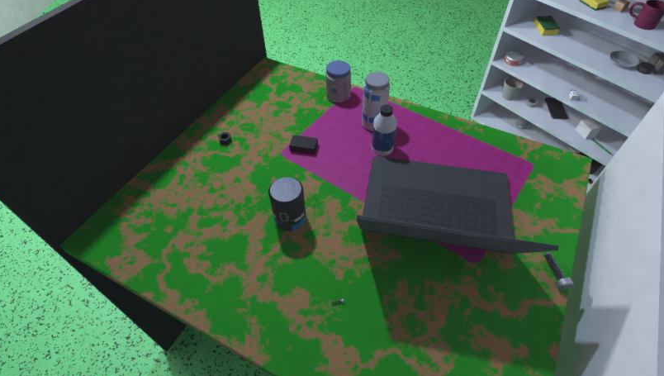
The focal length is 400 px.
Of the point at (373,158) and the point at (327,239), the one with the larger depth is the point at (373,158).
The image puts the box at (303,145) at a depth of 104.7 cm.
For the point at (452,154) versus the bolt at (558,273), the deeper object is the point at (452,154).
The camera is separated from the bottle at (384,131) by 98.5 cm.
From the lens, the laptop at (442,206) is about 93.0 cm away.
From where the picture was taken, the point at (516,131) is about 214.6 cm away.
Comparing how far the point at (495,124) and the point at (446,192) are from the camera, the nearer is the point at (446,192).
